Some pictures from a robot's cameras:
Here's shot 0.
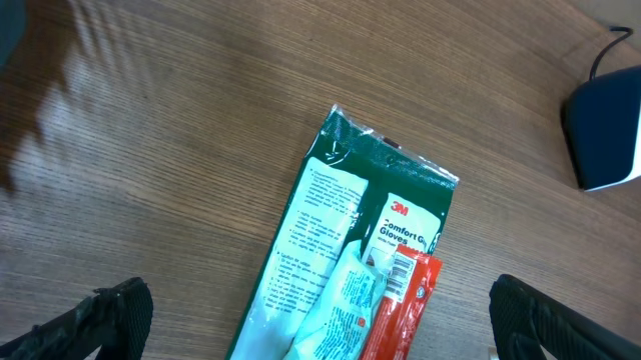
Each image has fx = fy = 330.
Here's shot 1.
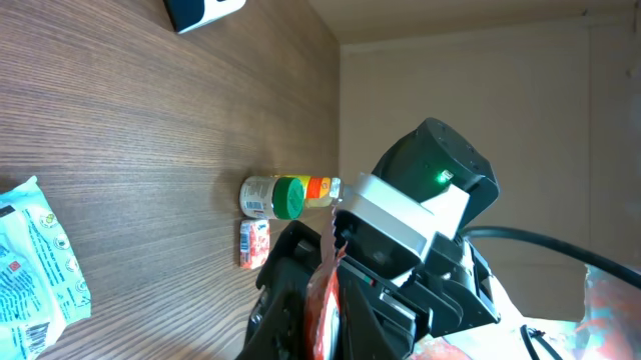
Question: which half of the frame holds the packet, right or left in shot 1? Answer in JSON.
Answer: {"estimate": "left"}

